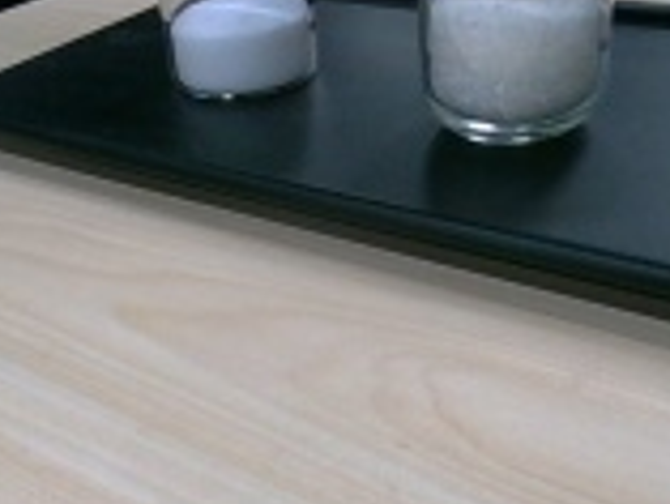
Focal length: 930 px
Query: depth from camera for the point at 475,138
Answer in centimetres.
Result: Approximately 30.5 centimetres.
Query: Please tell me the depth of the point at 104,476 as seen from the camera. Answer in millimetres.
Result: Its depth is about 196 millimetres.
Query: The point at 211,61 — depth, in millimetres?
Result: The camera is 346 millimetres from the point at 211,61.
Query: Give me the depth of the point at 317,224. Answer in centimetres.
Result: The depth is 29.0 centimetres.
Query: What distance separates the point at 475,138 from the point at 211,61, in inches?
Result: About 4.1 inches, straight-line.
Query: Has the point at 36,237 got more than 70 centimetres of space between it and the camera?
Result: no
